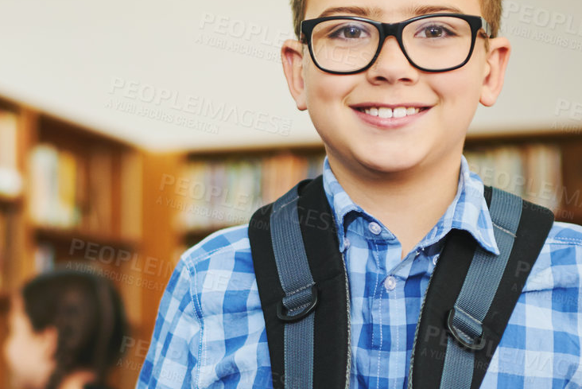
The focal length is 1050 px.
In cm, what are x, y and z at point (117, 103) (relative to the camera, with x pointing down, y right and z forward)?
(-51, -97, 586)

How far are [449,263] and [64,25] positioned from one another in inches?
208

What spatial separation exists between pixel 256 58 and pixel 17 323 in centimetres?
325

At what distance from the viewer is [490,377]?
0.92 m

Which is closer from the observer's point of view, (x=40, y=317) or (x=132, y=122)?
(x=40, y=317)

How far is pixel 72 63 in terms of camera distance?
5.89 m

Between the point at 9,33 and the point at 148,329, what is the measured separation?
1.97 meters

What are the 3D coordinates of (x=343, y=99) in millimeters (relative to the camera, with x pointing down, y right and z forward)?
(-84, 46, 966)

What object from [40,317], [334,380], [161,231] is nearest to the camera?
[334,380]

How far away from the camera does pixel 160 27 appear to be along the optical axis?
5.84 m

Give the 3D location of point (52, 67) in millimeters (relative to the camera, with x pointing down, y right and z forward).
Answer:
(-721, -1343, 5901)

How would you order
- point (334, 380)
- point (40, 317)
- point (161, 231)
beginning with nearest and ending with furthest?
point (334, 380) → point (40, 317) → point (161, 231)

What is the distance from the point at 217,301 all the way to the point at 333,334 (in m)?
0.14

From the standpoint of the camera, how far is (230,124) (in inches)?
232

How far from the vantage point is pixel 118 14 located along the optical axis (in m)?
5.90

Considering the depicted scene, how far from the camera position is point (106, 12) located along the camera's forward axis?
19.4ft

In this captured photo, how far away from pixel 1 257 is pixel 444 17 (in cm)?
340

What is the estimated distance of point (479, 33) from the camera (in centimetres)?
100

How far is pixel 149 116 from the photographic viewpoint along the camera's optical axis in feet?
19.8

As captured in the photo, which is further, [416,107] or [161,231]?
[161,231]

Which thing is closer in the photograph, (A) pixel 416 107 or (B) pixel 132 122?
(A) pixel 416 107

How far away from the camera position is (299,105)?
1053mm

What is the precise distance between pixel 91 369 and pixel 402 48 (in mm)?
1838
